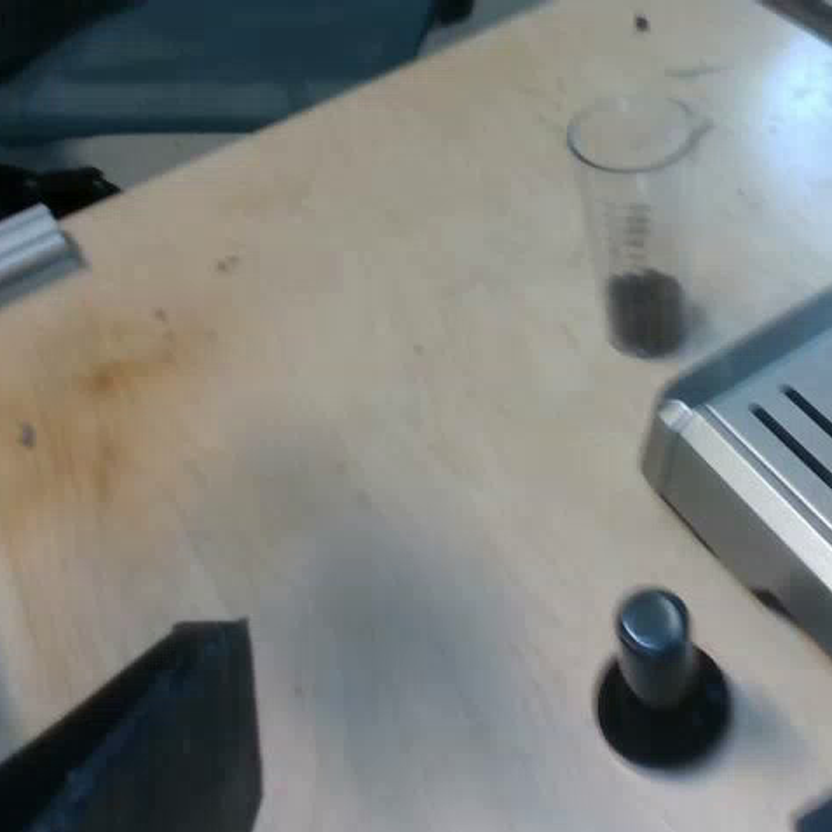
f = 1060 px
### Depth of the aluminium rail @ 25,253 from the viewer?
59.3cm

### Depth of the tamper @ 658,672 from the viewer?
35.1cm

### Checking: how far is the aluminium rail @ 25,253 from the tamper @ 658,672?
44.4cm

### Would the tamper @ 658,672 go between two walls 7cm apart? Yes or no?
Yes

